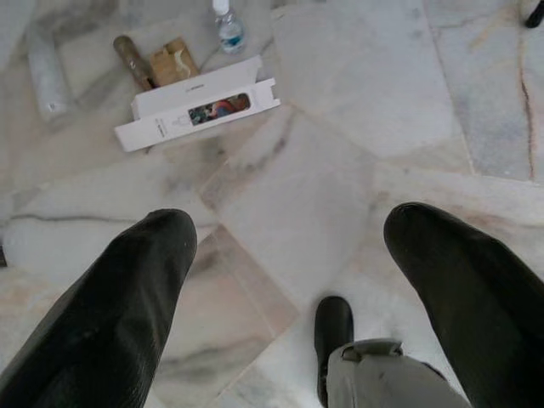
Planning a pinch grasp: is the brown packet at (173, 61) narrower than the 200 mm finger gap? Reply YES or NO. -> YES
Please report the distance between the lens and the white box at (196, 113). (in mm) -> 709 mm
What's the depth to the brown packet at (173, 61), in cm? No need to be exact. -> 75 cm
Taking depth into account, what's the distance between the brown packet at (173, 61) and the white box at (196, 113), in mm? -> 142 mm
